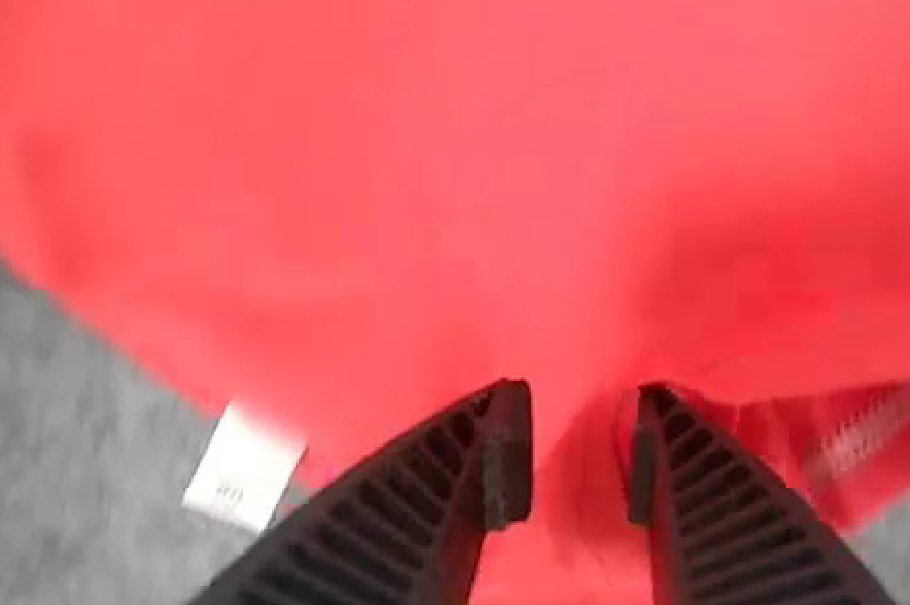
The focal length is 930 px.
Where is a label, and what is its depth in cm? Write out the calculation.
Position in the image: (239, 474)
Edges: (204, 453), (285, 491)
Size in pixels = sqrt((285 - 204)**2 + (491 - 453)**2) = 89 px
Real size ~ 1.7 cm
Depth = focal length * real size / size in pixels = 930 * 1.7 / 89 = 17.8 cm
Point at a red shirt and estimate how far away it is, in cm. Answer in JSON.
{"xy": [534, 73], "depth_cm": 17.1}
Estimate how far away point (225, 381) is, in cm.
17.2
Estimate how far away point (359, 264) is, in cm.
17.2
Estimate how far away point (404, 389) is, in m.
0.18
